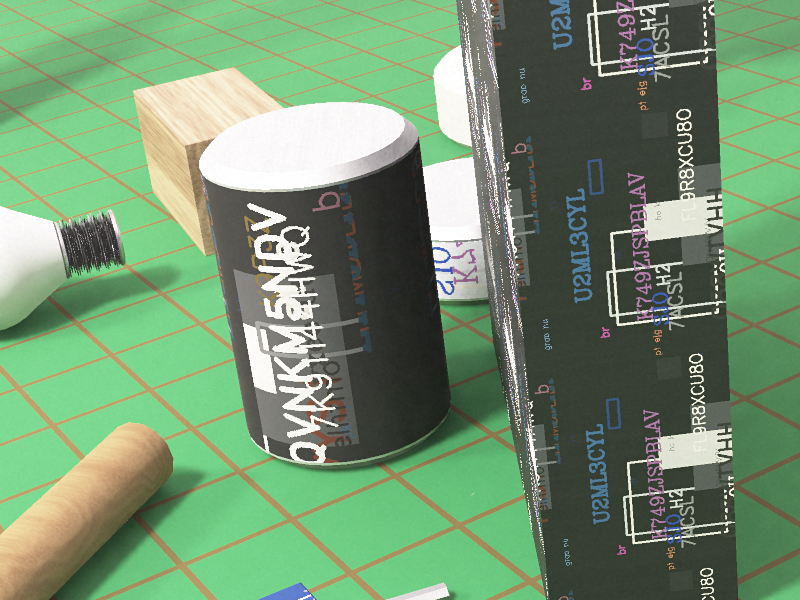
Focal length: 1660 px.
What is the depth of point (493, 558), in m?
0.511
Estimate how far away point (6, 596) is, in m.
0.490
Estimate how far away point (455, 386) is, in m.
0.614
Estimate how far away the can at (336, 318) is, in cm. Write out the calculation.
True size: about 12.7 cm
Edge pixels: (301, 105), (361, 465)
Size in pixels = sqrt((361 - 301)^2 + (465 - 105)^2) = 365 px
Depth = focal length * true size / size in pixels = 1660 * 12.7 / 365 = 57.8 cm
